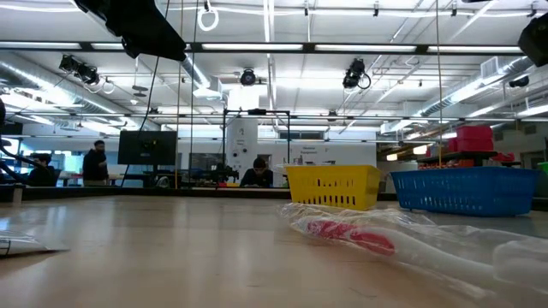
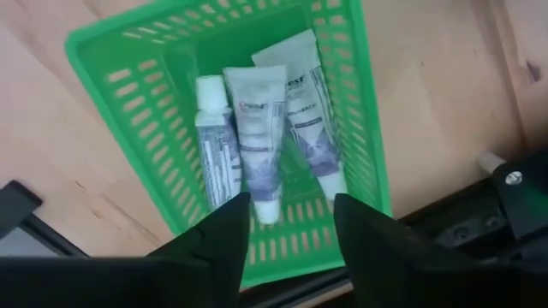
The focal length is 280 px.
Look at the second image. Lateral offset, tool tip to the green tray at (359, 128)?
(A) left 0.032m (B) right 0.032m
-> (B)
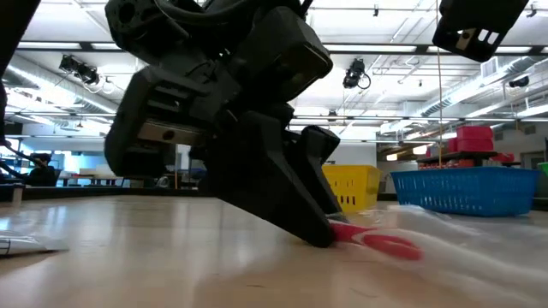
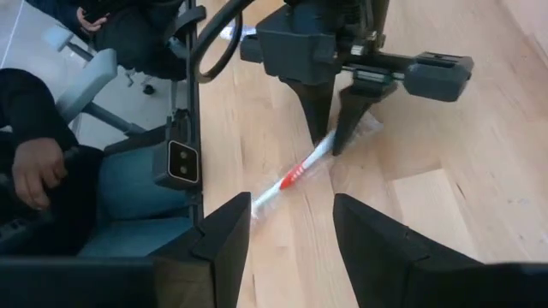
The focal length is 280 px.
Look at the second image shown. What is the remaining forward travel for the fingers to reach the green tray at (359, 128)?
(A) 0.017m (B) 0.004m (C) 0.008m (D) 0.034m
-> (D)
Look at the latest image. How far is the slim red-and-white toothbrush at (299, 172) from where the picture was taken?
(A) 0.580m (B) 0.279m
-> (B)
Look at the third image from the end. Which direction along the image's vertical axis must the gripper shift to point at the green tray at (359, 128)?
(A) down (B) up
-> (B)
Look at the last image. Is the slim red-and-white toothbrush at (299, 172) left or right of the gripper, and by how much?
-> Right 0.016m
